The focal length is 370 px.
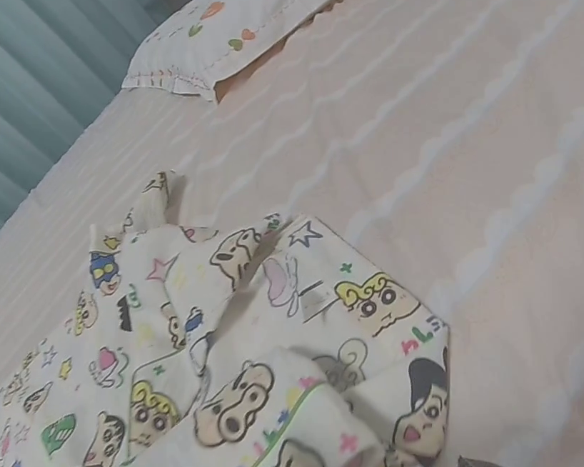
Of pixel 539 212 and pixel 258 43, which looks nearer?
pixel 539 212

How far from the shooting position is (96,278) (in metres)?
0.36

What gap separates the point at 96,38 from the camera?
1380 mm

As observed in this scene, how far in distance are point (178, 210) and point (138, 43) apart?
1493 millimetres

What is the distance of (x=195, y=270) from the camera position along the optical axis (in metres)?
0.26

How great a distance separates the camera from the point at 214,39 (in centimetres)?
53.7

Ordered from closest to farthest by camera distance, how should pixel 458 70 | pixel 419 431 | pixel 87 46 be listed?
pixel 419 431
pixel 458 70
pixel 87 46

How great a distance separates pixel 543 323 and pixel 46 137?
175.7 centimetres

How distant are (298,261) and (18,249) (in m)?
0.85

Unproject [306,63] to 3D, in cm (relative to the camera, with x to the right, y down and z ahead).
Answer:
(2.0, -22.2, 47.0)

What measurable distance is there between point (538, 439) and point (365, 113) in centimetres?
28.4

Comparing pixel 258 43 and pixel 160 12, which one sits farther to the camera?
pixel 160 12

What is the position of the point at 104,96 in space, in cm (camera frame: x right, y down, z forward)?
(-80.8, -62.3, 148.2)

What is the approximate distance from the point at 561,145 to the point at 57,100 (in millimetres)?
1711

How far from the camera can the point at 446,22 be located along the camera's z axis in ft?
1.22

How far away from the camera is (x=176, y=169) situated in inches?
18.05

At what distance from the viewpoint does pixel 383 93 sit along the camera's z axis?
0.34 m

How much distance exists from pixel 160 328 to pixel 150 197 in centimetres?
14.7

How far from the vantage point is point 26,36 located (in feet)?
3.94

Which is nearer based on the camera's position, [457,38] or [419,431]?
[419,431]

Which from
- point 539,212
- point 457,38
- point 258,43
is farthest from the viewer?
point 258,43

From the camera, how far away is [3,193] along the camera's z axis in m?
1.35

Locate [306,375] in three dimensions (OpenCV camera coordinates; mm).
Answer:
(7, 64, 161)
